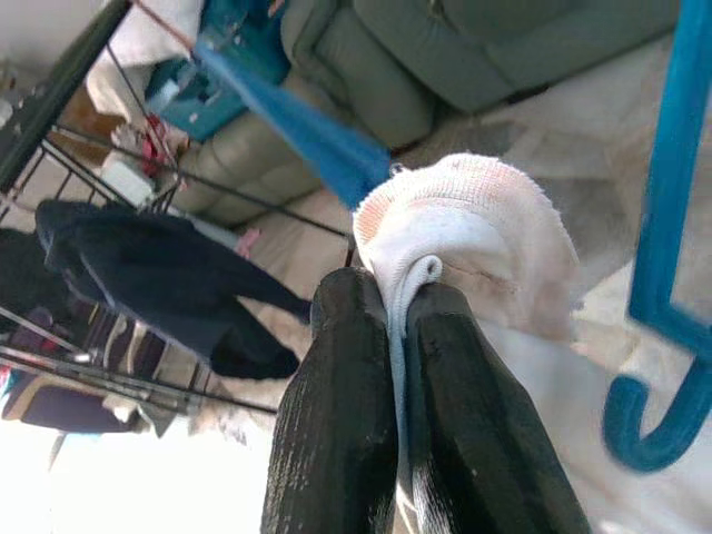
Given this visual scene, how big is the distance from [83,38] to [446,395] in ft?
2.487

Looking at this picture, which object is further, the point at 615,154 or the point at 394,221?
the point at 615,154

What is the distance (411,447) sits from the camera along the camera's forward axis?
7.1cm

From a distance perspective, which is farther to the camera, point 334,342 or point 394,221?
point 394,221

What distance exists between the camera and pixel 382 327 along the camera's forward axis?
0.073m

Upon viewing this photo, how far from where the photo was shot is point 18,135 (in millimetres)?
537

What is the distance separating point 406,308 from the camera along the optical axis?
8.2 cm

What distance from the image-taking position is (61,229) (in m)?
0.527

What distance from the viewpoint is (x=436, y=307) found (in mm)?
76

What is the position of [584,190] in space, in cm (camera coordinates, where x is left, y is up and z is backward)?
(-46.9, 15.8, -92.5)

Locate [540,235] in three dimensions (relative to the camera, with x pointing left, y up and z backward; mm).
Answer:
(-44, 8, -109)

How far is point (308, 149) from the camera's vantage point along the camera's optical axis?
74.7 cm

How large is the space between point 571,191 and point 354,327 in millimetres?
994

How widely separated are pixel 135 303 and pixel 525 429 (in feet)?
1.694

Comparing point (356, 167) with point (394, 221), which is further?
point (356, 167)

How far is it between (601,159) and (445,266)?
38.95 inches

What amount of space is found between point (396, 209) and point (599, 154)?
3.284 ft

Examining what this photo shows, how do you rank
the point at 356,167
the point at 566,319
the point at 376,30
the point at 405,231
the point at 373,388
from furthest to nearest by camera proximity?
the point at 376,30 > the point at 356,167 > the point at 566,319 > the point at 405,231 > the point at 373,388

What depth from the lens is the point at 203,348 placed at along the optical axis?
46.4cm

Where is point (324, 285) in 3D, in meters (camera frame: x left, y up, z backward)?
(0.007, -0.004, -0.085)

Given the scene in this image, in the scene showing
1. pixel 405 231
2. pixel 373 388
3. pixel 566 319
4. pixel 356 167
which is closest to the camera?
pixel 373 388

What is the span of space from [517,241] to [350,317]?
2.11 inches

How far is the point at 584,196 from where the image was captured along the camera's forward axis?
921 millimetres
